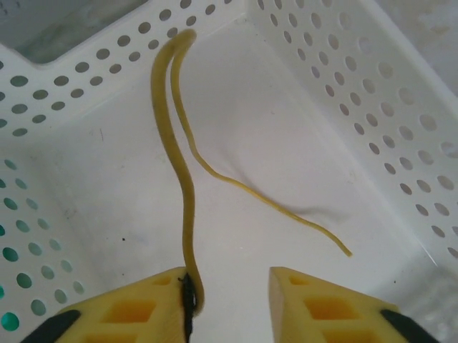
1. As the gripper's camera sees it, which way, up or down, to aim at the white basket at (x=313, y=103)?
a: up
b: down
a
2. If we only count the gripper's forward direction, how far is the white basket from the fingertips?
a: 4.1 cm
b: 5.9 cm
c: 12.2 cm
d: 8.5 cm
c
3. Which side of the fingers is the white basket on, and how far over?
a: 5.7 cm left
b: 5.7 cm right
b
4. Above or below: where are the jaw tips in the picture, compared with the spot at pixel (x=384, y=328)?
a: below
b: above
b
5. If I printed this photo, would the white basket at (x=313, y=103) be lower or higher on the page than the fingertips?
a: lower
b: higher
b
